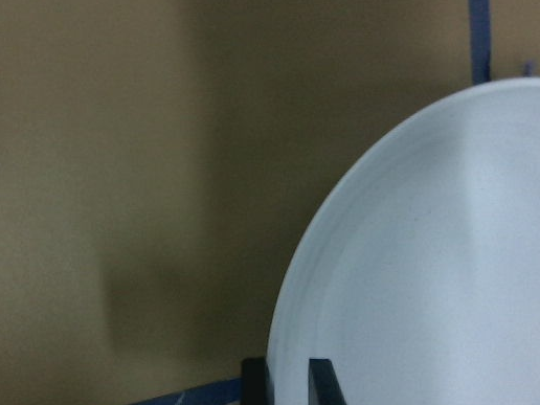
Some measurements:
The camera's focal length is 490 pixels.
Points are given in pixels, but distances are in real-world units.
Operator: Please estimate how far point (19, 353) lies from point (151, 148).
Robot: approximately 8.2 cm
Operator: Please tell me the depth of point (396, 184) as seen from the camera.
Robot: approximately 18.3 cm
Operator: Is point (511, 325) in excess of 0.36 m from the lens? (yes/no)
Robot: no
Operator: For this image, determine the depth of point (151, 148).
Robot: approximately 16.4 cm
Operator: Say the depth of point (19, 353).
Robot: approximately 15.9 cm
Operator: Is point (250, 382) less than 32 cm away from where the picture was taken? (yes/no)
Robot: yes
